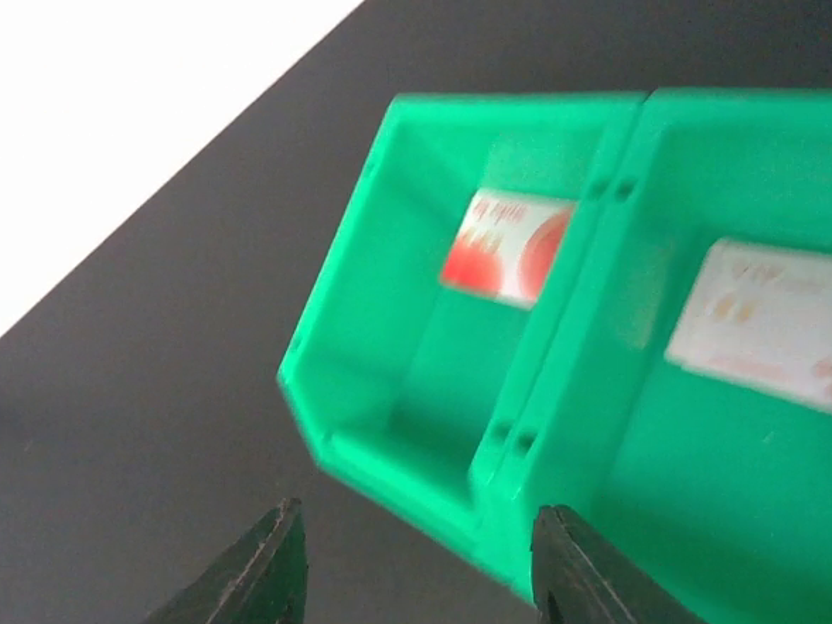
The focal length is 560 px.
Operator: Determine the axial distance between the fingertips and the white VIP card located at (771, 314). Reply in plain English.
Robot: About 0.126 m along the axis.
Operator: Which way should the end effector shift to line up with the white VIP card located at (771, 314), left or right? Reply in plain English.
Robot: The answer is right.
